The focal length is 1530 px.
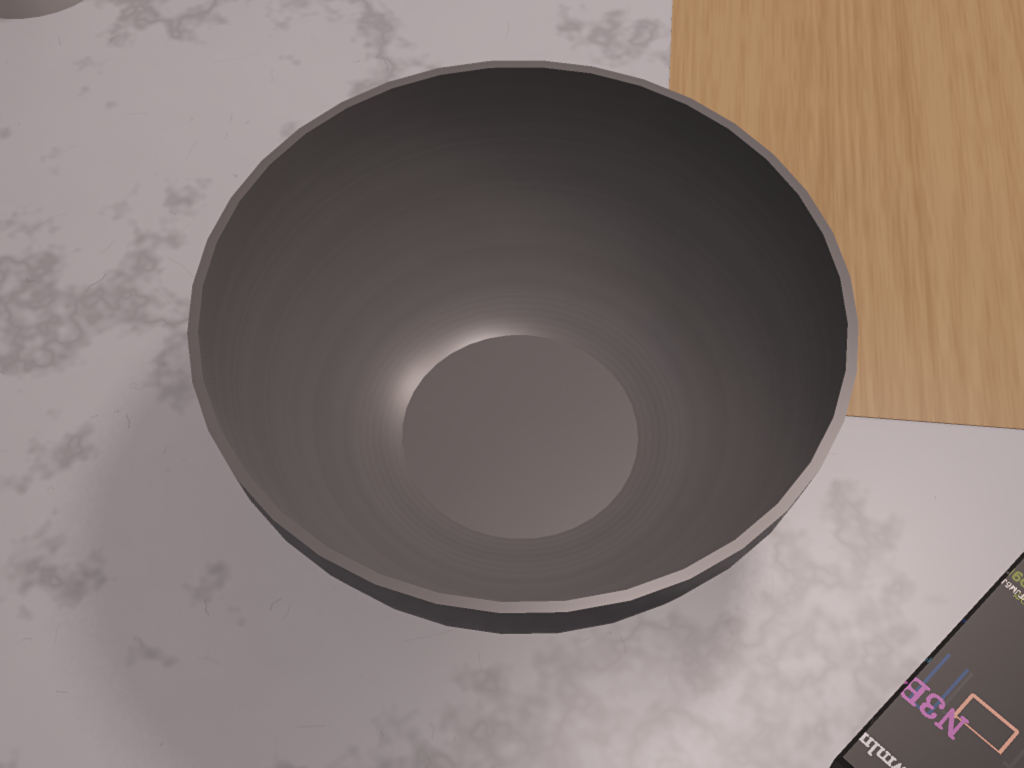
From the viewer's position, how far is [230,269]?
450mm

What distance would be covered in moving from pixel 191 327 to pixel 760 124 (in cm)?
24.3

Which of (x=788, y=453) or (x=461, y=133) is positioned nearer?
(x=788, y=453)

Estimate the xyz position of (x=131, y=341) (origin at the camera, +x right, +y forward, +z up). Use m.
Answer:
(-0.128, 0.511, 0.014)

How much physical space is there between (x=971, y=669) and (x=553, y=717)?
0.726 feet

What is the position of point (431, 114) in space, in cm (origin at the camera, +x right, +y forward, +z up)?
(-2.6, 48.5, 8.6)

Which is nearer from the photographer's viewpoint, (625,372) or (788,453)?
(788,453)

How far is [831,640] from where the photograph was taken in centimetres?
45.6

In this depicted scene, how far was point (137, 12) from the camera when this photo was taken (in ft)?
1.95

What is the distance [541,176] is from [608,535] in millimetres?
122

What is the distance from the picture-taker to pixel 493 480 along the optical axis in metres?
0.48

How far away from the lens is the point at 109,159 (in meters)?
0.55

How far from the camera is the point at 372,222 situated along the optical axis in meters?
0.49

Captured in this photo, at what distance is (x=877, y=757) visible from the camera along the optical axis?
9.00 inches

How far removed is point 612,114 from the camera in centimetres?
48.4

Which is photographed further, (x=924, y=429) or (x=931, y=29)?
(x=931, y=29)

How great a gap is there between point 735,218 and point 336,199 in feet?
0.41

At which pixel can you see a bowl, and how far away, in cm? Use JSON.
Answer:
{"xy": [522, 344], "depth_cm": 50.6}
